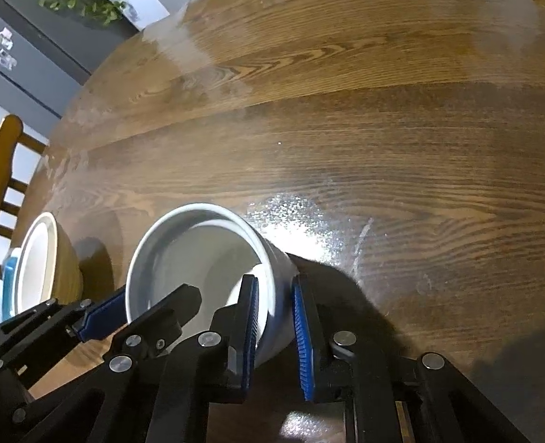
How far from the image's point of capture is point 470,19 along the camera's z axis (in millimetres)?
173

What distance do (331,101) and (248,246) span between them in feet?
0.414

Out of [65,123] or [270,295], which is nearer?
[270,295]

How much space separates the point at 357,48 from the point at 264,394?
0.271m

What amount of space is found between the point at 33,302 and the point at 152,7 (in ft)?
4.498

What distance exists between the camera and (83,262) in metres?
0.276

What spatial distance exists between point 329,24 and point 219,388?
305 millimetres

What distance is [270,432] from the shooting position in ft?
0.466

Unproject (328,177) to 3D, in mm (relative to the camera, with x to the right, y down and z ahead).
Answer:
(36, -28, 185)

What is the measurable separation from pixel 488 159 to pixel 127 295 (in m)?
0.221

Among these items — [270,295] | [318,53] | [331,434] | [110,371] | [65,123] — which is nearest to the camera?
[110,371]

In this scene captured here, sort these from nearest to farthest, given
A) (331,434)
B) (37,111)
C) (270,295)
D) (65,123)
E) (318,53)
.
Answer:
(270,295) → (331,434) → (318,53) → (65,123) → (37,111)

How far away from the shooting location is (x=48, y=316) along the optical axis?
119mm

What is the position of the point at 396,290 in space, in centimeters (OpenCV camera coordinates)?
(6.7, 3.8, 14.4)

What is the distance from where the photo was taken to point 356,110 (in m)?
0.193

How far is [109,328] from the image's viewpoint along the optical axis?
5.04 inches

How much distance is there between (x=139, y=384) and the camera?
6.7 cm

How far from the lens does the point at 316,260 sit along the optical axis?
0.170 metres

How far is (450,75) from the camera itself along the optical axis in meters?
0.168

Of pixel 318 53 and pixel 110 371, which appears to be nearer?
pixel 110 371

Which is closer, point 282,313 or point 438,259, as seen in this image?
point 282,313

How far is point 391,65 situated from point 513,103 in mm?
101

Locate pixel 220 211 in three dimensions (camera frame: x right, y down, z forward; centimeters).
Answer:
(-2.3, -0.4, 12.7)
